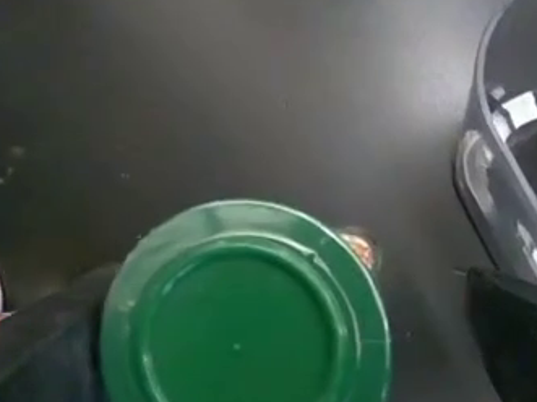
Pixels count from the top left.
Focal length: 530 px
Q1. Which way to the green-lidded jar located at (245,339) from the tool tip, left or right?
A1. From what I can see, left.

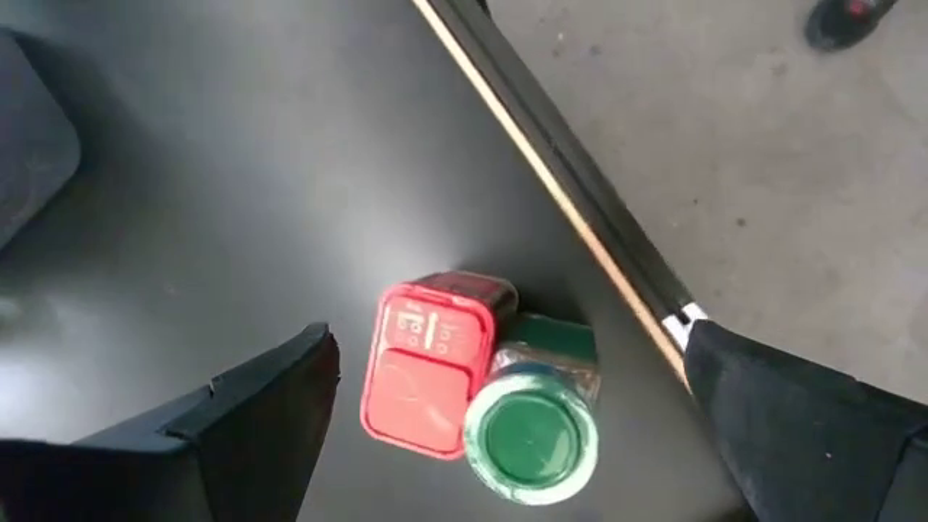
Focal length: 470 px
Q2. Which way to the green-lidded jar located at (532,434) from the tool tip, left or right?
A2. From what I can see, right.

